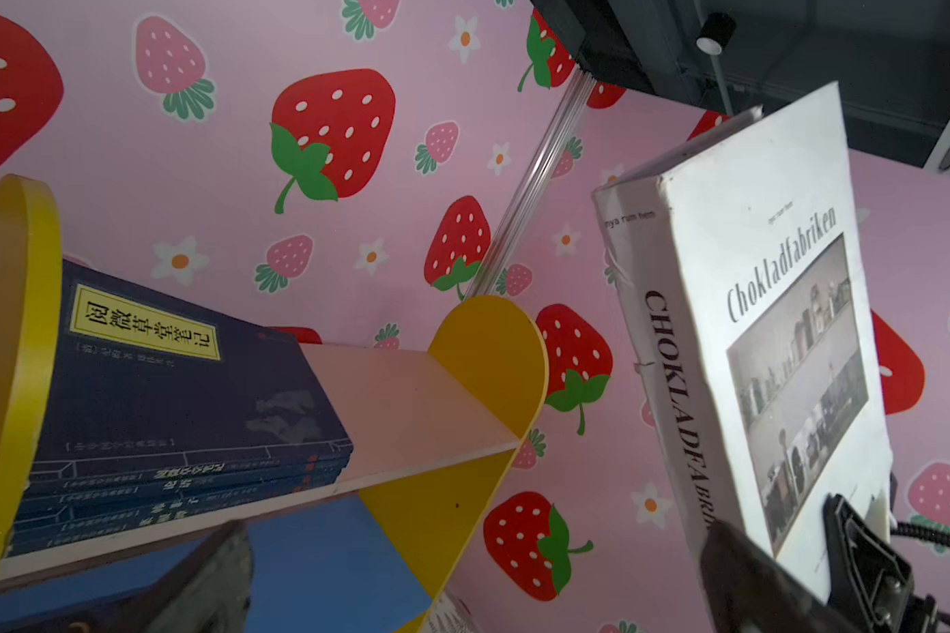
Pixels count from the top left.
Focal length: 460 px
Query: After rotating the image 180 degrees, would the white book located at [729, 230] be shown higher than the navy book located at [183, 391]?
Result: no
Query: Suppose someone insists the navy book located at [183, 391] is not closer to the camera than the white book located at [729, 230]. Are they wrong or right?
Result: right
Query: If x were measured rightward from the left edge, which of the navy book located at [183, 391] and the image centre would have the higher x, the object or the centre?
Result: the centre
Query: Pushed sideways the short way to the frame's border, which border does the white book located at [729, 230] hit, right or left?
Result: right
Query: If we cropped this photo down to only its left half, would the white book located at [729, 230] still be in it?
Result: no
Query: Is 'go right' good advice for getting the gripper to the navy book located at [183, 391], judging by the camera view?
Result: no
